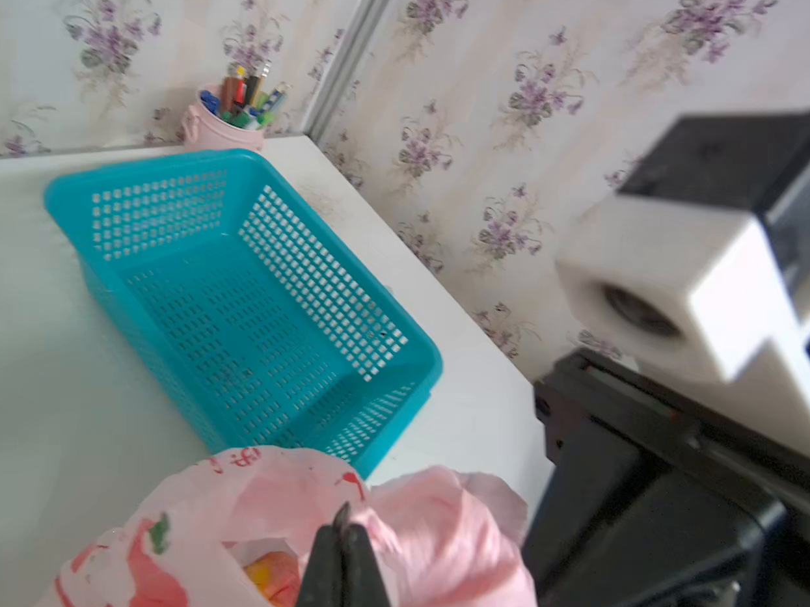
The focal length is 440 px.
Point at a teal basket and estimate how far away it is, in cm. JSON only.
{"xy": [288, 357], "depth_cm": 51.4}
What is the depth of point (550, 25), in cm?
64.9
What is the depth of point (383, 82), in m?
0.82
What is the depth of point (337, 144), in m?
0.93
